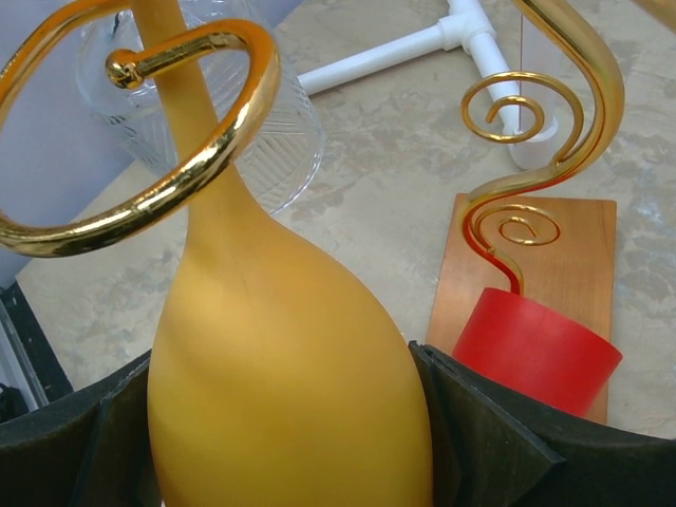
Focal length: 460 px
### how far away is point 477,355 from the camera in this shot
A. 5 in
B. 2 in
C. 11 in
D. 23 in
C

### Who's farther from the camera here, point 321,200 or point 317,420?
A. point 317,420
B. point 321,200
B

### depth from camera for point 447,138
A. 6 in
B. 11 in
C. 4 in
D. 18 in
D

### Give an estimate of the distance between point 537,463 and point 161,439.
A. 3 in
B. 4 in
A

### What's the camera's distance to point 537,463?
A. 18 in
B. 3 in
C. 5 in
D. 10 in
B

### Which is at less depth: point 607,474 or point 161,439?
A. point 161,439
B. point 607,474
B

